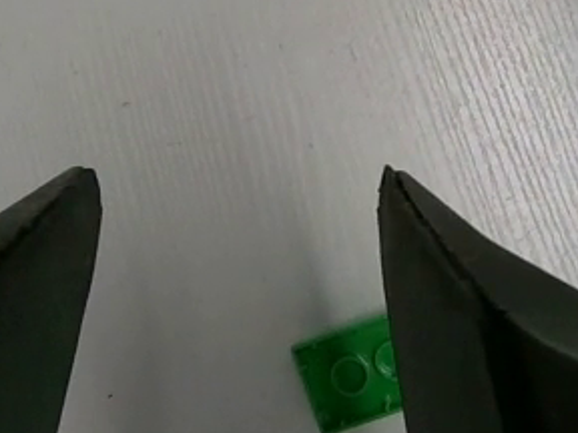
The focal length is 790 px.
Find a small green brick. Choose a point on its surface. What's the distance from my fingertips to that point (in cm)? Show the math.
Where the fingertips would meet: at (238, 189), depth ≈ 14.9 cm
Small green brick: at (348, 361), depth ≈ 27.1 cm
Ahead = object depth - fingertip depth = 27.1 - 14.9 = 12.2 cm
Right of the fingertips ≈ 3.3 cm
Down from the fingertips ≈ 7.3 cm
Distance = √(ahead² + right² + down²) = √(12.2² + 3.3² + 7.3²) = 14.6 cm
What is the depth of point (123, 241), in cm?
29.3
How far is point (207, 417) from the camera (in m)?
0.28
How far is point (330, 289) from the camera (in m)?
0.28
